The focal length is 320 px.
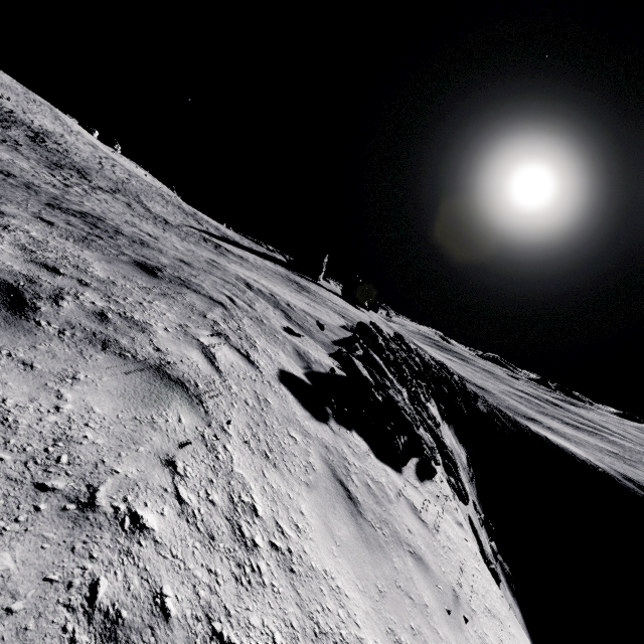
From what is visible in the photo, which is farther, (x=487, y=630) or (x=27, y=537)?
(x=487, y=630)

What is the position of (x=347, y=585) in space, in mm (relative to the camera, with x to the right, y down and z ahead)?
(234, 2402, 2939)

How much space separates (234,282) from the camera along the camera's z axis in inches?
470

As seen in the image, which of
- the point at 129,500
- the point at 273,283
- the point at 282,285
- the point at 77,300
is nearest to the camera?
the point at 129,500

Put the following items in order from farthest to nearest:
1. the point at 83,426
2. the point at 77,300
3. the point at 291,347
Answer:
the point at 291,347
the point at 77,300
the point at 83,426

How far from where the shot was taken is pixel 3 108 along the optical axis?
36.3m

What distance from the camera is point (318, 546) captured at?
2994 millimetres

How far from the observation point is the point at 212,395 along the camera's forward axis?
3416mm

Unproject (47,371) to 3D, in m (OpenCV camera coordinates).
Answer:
(-1.97, 0.36, 2.32)

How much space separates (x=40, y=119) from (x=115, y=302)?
198ft

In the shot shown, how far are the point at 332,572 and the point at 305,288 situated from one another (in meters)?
29.8

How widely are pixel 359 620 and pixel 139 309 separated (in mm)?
4165

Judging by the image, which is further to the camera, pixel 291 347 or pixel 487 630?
pixel 291 347

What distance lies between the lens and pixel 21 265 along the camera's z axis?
3807 millimetres

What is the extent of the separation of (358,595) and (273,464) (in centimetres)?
140

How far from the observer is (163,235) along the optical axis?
18.2m

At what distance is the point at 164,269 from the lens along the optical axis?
303 inches

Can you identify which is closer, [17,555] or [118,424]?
[17,555]

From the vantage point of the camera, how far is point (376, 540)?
394cm

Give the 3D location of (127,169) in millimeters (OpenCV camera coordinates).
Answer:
(-31841, -24929, 52656)

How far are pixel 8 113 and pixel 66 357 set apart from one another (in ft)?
170

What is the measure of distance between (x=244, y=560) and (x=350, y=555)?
1.76 meters

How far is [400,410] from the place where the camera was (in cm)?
824
